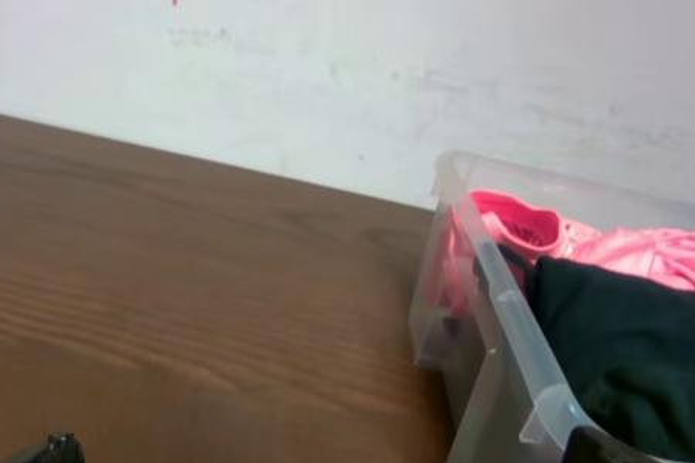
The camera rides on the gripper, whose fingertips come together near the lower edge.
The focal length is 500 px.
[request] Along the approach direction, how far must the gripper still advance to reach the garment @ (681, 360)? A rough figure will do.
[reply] ~4 inches
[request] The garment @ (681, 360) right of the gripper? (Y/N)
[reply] Y
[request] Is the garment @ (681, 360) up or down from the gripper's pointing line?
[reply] down
